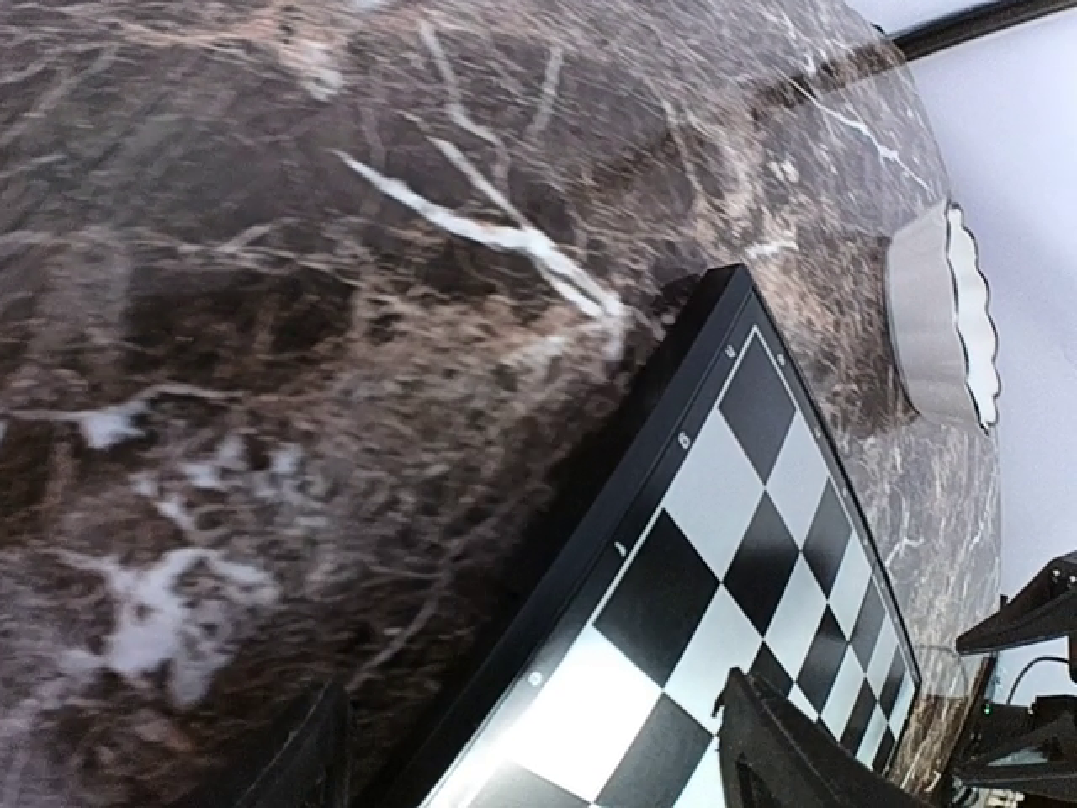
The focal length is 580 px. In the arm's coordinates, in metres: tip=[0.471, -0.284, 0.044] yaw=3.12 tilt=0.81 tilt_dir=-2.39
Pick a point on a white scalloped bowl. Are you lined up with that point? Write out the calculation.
White scalloped bowl: at (944, 335)
Going straight down, the gripper lands at: (508, 697)
Gap right in the image: about 0.249 m
Gap up in the image: about 0.100 m
Image right, in the arm's axes = (cos(yaw), sin(yaw)) = (cos(3.12), sin(3.12)) = (-1.000, 0.022)
Image up, in the arm's axes = (-sin(yaw), cos(yaw)) = (-0.022, -1.000)
Move = gap right * image right + gap up * image up = 0.249 * (-1.000, 0.022) + 0.100 * (-0.022, -1.000) = (-0.251, -0.095) m
Target = tip + move = (0.471, -0.284) + (-0.251, -0.095) = (0.220, -0.379) m
Distance to move = sqrt((-0.251)^2 + (-0.095)^2) = 0.268 m
Lined up (within 0.02 m)? 0.268 >= 0.02, so no
